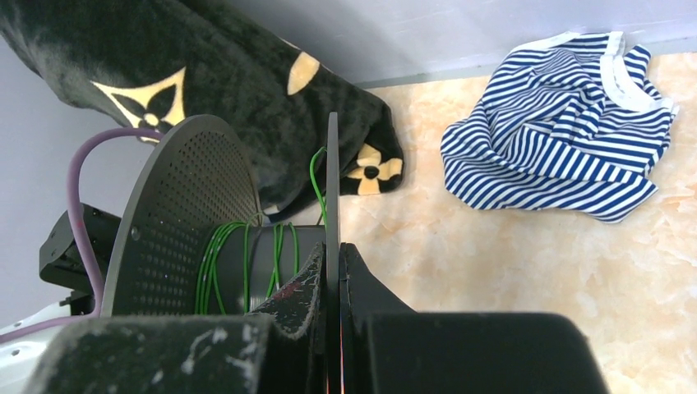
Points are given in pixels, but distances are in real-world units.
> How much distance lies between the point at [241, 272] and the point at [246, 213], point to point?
Just about 4.9 cm.
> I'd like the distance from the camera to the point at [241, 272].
Close to 17.0 cm.
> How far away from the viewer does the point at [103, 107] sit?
It's 50.2 cm away.
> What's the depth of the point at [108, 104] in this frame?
Its depth is about 48.5 cm.
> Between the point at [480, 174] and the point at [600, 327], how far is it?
My estimate is 19.3 cm.
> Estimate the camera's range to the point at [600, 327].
33.4 cm or so.
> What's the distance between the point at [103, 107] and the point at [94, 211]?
The distance is about 27.3 cm.
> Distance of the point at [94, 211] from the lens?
30.7 cm.
